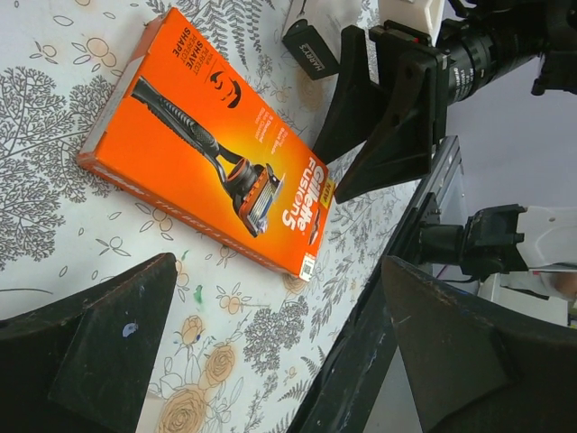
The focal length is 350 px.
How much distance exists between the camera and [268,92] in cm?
28.9

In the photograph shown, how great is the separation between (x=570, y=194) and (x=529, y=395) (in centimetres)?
80.7

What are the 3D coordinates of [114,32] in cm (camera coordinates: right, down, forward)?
(-9.2, -10.3, 19.2)

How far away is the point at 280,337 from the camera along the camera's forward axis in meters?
0.307

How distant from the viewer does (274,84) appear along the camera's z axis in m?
0.294

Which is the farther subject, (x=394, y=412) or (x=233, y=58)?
(x=394, y=412)

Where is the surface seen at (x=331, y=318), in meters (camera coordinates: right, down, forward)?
(0.052, 0.103, 0.369)

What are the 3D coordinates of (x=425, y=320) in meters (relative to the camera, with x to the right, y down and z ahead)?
(0.043, 0.030, 0.105)

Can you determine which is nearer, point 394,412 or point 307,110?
point 307,110

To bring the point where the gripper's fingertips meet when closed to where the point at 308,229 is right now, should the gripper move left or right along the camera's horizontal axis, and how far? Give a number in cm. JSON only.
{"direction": "right", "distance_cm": 2.4}

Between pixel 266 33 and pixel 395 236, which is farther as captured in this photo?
pixel 395 236

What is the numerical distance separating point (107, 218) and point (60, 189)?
0.027 m

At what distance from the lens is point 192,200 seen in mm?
205

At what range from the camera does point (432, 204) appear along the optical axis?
599mm

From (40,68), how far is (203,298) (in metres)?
0.159

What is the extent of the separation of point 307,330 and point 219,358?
4.28 inches

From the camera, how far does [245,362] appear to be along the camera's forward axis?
275mm

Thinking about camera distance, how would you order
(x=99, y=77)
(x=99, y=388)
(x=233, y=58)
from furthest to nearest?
1. (x=233, y=58)
2. (x=99, y=77)
3. (x=99, y=388)

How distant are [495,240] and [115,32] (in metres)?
0.469

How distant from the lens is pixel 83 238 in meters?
0.183

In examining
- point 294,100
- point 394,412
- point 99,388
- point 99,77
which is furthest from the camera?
point 394,412

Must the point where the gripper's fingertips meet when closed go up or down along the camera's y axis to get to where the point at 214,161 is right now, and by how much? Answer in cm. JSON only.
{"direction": "up", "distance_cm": 5.3}

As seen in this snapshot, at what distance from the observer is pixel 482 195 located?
2.532ft

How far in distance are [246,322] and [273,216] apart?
0.086 m

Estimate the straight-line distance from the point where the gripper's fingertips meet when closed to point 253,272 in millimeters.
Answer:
135

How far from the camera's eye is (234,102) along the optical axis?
22.9 cm

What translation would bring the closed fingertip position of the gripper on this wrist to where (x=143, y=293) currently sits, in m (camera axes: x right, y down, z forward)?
(-0.044, 0.006, -0.034)
